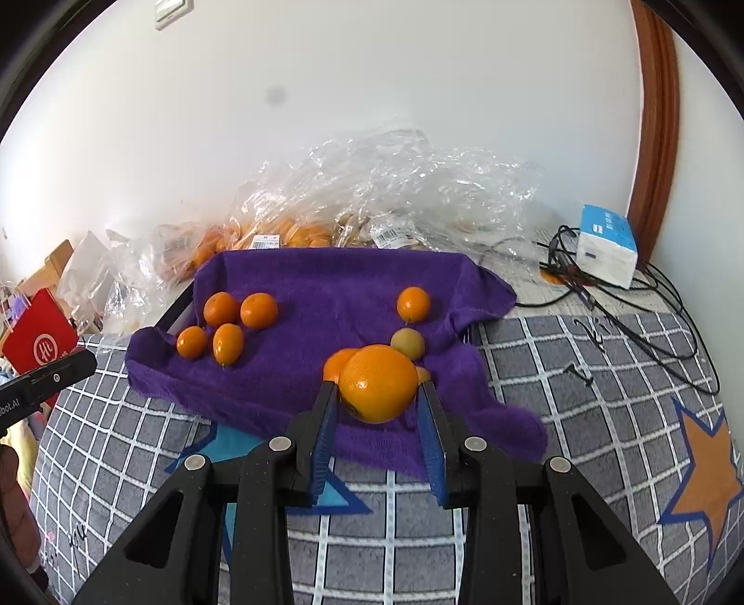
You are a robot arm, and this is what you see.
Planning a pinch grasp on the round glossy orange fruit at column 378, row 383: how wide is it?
I'd estimate 30 mm.
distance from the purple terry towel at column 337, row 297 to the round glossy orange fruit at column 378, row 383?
Approximately 203 mm.
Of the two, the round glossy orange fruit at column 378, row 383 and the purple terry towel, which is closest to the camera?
Looks like the round glossy orange fruit.
